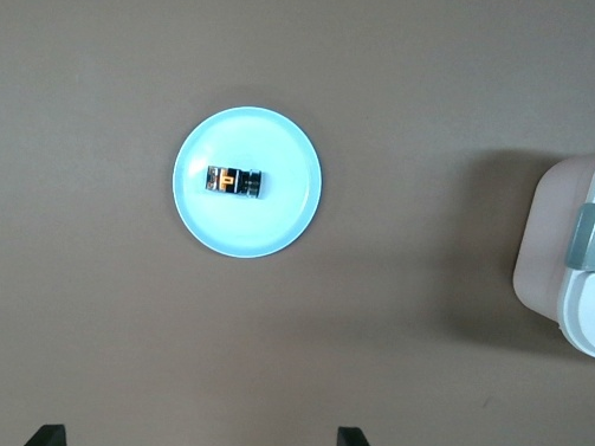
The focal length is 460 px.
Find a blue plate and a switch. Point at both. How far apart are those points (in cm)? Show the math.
Blue plate: pixel (286, 214), depth ~ 59.1 cm
Switch: pixel (235, 180), depth ~ 55.7 cm
Offset across the image ~ 7.5 cm
Depth offset = 59.1 - 55.7 = 3.4 cm
Distance = sqrt(offset across the image**2 + depth offset**2) = sqrt(7.5**2 + 3.4**2) = 8.2 cm
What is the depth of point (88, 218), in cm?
60.6
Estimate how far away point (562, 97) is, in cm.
56.2
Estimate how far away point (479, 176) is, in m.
0.582
